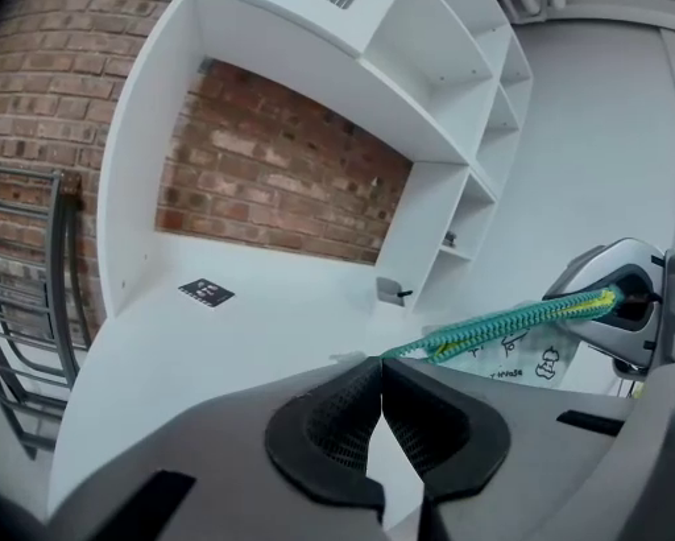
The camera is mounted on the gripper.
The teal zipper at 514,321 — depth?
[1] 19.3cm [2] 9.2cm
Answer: [2] 9.2cm
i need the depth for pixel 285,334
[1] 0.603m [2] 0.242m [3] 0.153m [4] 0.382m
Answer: [4] 0.382m
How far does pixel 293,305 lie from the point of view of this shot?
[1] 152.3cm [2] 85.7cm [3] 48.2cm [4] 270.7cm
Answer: [3] 48.2cm
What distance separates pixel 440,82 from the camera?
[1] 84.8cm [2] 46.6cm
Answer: [2] 46.6cm
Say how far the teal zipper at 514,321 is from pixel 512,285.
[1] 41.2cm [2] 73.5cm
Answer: [2] 73.5cm
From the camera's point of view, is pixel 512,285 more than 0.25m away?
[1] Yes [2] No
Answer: [1] Yes
